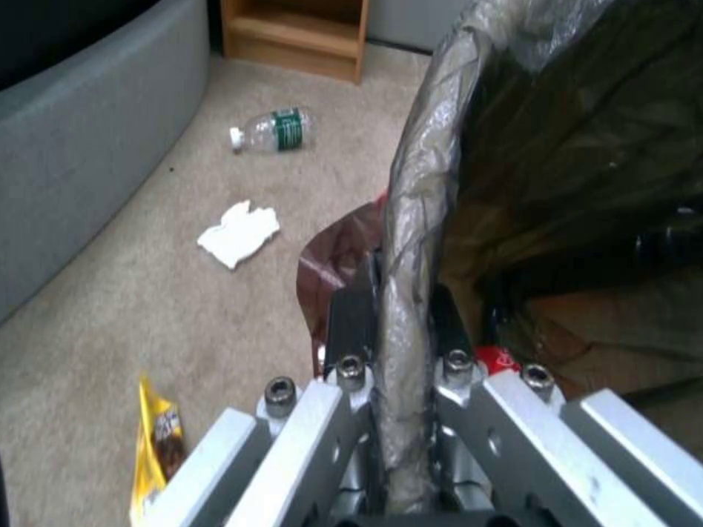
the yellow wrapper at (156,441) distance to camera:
15.0 in
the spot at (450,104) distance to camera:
4.5 in
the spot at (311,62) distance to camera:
41.9 in
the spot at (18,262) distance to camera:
17.6 in
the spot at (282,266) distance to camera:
23.1 in
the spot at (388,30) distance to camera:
50.7 in
